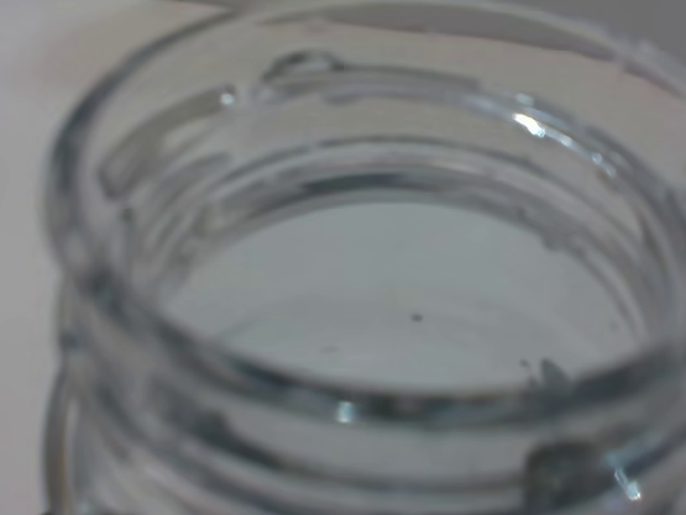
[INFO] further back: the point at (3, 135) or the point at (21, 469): point at (3, 135)
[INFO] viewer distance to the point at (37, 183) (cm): 37.3
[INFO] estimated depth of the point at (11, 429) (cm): 27.1
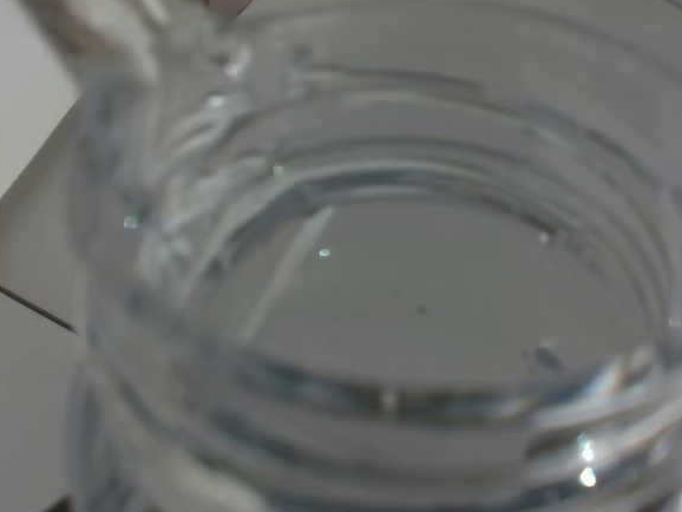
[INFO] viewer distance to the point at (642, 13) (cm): 43.9
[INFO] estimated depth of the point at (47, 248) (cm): 39.7
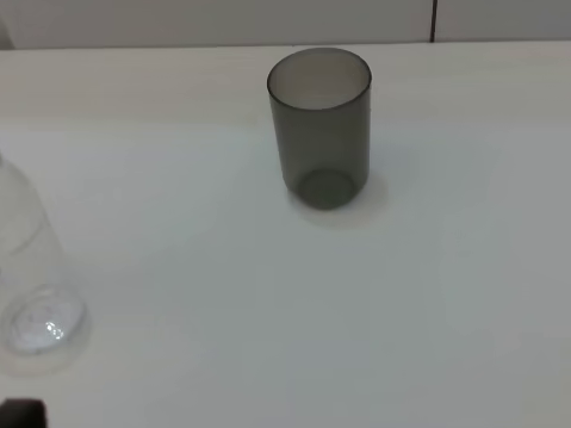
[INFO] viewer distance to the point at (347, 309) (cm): 49.0
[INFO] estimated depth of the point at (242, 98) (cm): 65.9
